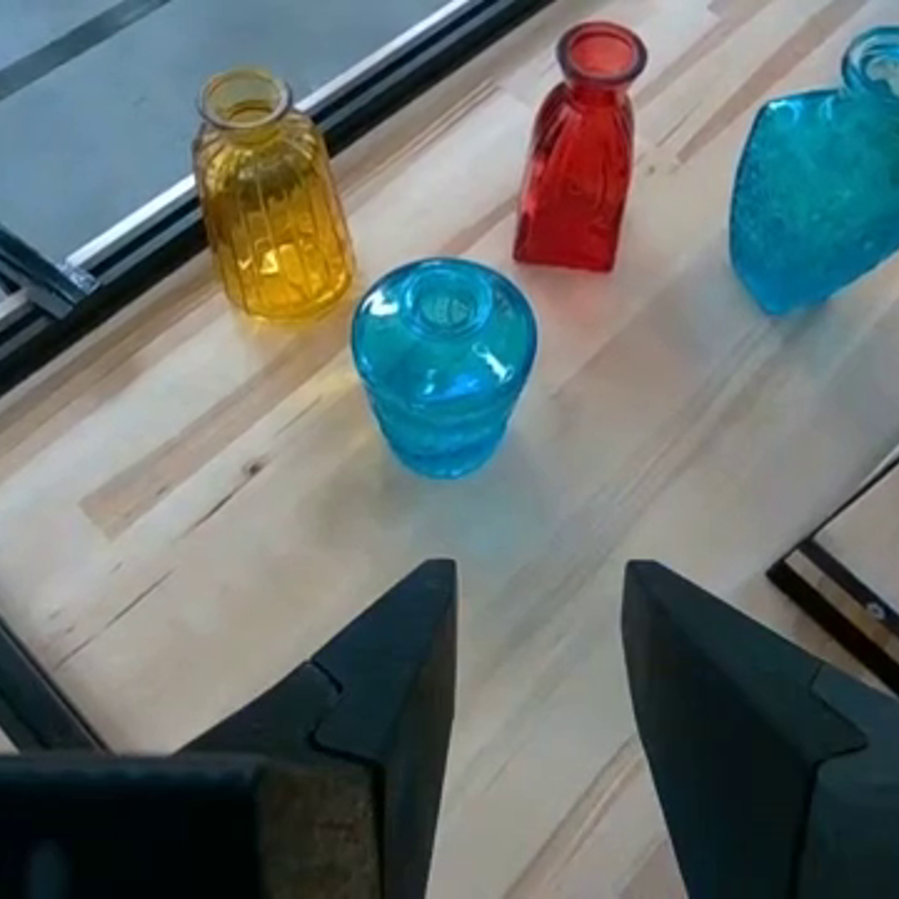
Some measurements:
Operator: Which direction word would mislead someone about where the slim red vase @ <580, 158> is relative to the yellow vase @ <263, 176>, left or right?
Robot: left
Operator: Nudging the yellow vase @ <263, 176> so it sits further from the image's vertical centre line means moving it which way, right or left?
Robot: left
